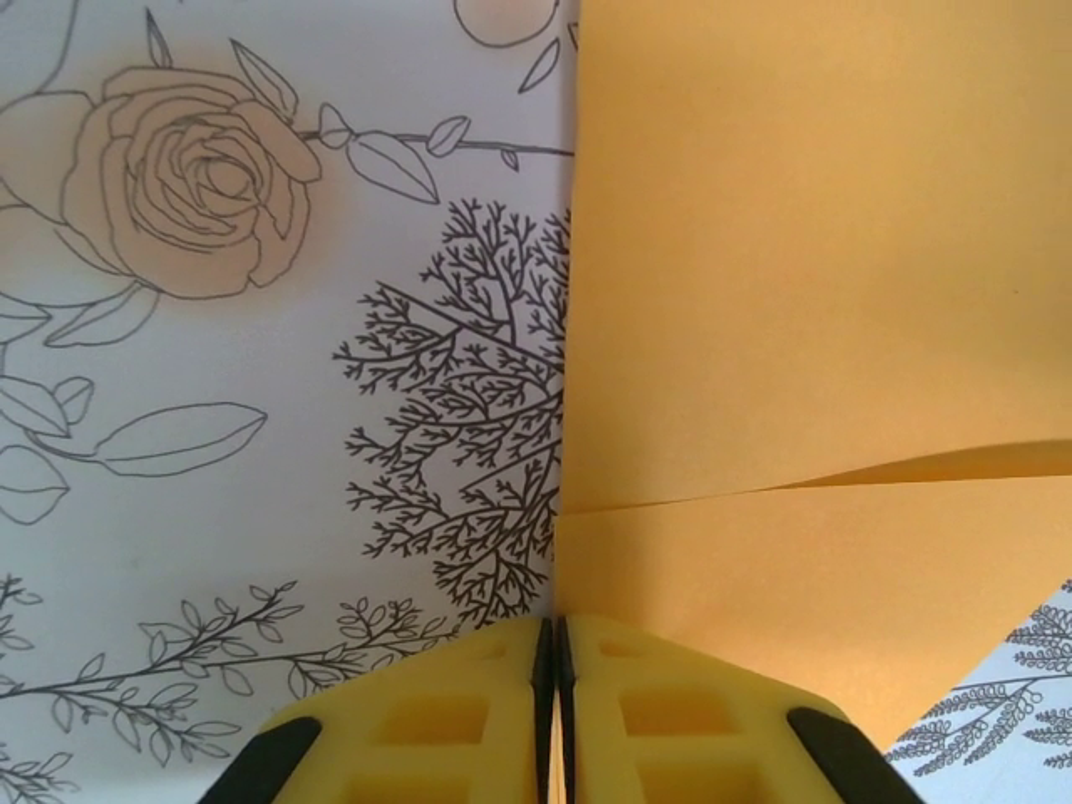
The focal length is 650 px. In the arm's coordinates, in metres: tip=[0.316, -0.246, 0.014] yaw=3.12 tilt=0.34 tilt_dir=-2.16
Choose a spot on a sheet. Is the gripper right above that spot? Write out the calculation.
Sheet: at (285, 216)
Spot straight below the gripper: (554, 641)
Error right in the image ~ -0.031 m
Error up in the image ~ 0.058 m
Image right, in the arm's axes = (cos(yaw), sin(yaw)) = (cos(3.12), sin(3.12)) = (-1.000, 0.022)
Image up, in the arm's axes = (-sin(yaw), cos(yaw)) = (-0.022, -1.000)
Move = error right * image right + error up * image up = -0.031 * (-1.000, 0.022) + 0.058 * (-0.022, -1.000) = (0.030, -0.059) m
New position = tip + move = (0.316, -0.246) + (0.030, -0.059) = (0.346, -0.305) m
Distance to move = sqrt(0.030**2 + (-0.059)**2) = 0.066 m
Lined up (within 0.02 m)? 0.066 >= 0.02, so no
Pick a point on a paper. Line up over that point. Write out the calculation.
Paper: at (821, 285)
Spot straight below the gripper: (554, 641)
Error right in the image ~ 0.038 m
Error up in the image ~ 0.050 m
Image right, in the arm's axes = (cos(yaw), sin(yaw)) = (cos(3.12), sin(3.12)) = (-1.000, 0.022)
Image up, in the arm's axes = (-sin(yaw), cos(yaw)) = (-0.022, -1.000)
Move = error right * image right + error up * image up = 0.038 * (-1.000, 0.022) + 0.050 * (-0.022, -1.000) = (-0.039, -0.049) m
New position = tip + move = (0.316, -0.246) + (-0.039, -0.049) = (0.277, -0.295) m
Distance to move = sqrt((-0.039)**2 + (-0.049)**2) = 0.063 m
Already lined up (within 0.02 m)? 0.063 >= 0.02, so no
